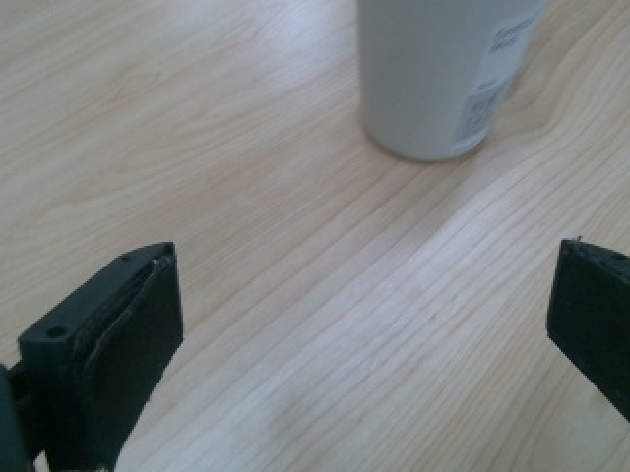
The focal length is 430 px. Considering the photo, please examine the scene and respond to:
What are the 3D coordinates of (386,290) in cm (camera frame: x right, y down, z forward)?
(3.2, 2.4, 18.9)

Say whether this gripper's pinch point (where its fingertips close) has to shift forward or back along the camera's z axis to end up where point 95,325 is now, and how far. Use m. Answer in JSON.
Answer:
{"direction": "back", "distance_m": 0.049}

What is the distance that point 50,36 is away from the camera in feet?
0.960

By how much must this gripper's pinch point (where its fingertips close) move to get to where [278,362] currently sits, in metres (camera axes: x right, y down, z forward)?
(-0.026, 0.045, 0.064)

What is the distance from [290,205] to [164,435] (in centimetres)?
11.5

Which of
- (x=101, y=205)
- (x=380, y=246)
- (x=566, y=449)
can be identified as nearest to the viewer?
(x=566, y=449)

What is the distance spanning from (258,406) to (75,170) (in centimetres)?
16.4

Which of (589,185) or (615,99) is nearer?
(589,185)

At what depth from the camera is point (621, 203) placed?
0.200 meters

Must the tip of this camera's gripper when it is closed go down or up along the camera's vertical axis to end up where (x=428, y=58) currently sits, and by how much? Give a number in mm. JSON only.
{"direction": "up", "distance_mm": 76}

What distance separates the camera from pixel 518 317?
17.9cm

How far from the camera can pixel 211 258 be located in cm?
20.3

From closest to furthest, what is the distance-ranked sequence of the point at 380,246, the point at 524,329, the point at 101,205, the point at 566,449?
the point at 566,449
the point at 524,329
the point at 380,246
the point at 101,205

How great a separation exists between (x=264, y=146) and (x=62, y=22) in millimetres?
194

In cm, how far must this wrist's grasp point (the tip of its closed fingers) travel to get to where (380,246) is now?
8.8

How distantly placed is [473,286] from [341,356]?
0.216 feet

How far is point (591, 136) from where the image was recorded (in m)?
0.220

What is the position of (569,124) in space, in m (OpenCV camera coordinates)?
(0.135, -0.059, 0.224)

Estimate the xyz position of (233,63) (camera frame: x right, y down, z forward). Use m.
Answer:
(-0.051, -0.107, 0.266)

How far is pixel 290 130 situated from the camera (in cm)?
23.6

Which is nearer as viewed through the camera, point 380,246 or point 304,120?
point 380,246

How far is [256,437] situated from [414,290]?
0.089 m

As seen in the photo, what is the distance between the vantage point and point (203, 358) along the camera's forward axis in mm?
181

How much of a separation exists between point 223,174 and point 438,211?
0.365ft

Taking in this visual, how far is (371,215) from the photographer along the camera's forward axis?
8.16 inches

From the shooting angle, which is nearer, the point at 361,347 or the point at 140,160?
the point at 361,347

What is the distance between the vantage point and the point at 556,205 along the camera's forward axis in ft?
0.664
